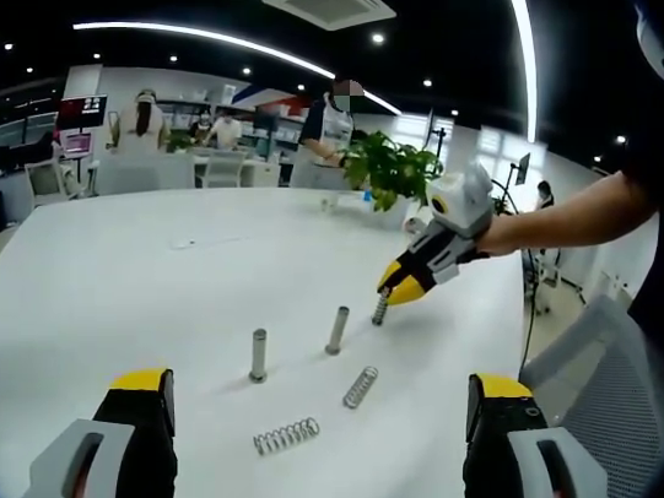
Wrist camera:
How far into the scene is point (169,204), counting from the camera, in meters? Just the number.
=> 0.717
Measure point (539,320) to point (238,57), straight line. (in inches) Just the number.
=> 265.5
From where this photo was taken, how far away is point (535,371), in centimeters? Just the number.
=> 24.7
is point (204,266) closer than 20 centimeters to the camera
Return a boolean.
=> False
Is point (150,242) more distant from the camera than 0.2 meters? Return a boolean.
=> True
